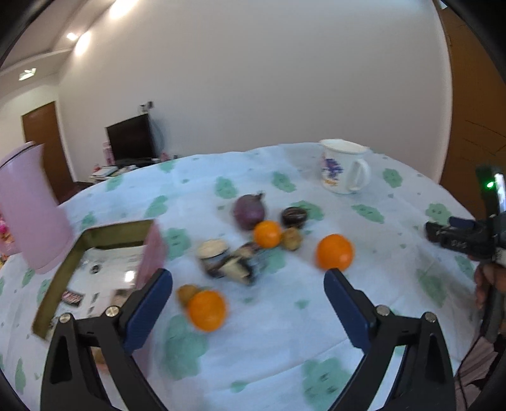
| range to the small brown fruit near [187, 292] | 17.3 centimeters |
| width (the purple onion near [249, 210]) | 4.8 centimeters |
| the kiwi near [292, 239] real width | 2.7 centimeters |
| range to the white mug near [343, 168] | 32.6 centimeters |
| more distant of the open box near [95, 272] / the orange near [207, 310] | The open box |
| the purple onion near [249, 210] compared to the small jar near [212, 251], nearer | The small jar |
